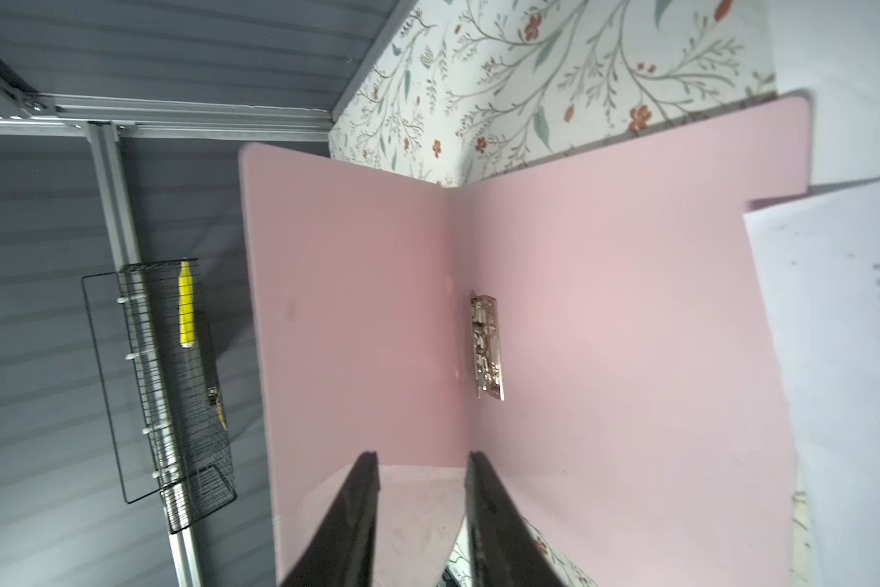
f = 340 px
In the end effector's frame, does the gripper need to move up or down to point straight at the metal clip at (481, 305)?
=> down
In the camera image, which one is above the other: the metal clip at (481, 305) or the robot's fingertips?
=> the metal clip at (481, 305)
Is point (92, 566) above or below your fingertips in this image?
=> below
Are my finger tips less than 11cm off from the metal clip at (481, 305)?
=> no
